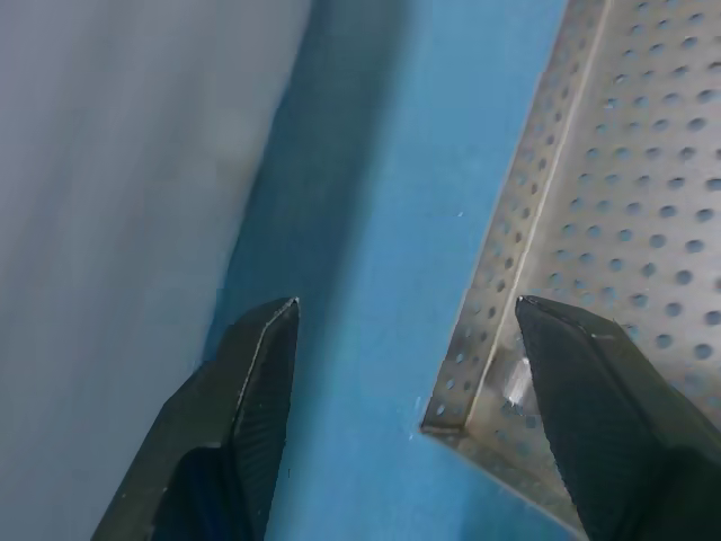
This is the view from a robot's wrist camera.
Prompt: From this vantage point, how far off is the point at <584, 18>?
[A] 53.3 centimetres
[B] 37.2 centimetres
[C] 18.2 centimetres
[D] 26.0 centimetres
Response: D

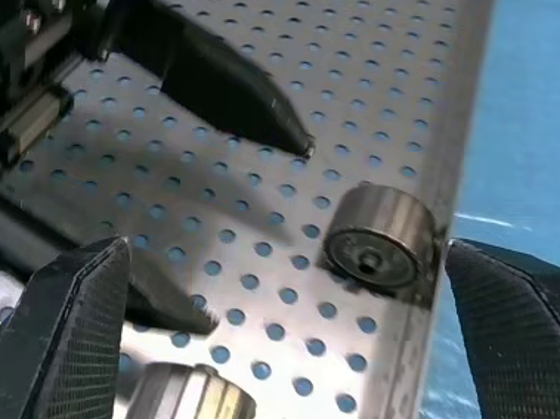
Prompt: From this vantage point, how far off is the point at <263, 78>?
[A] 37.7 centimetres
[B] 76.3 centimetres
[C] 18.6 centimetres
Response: C

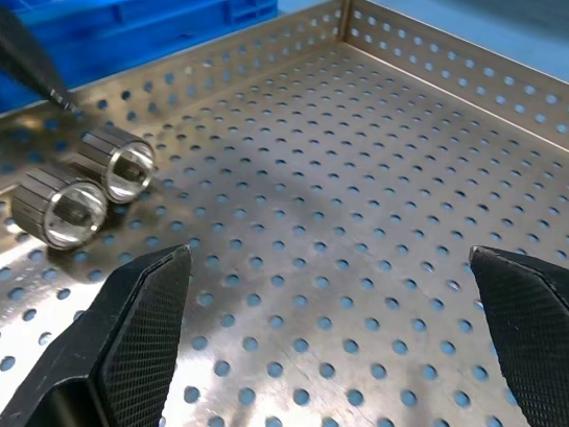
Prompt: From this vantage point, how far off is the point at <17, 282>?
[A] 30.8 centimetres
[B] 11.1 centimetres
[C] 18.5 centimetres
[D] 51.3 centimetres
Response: C

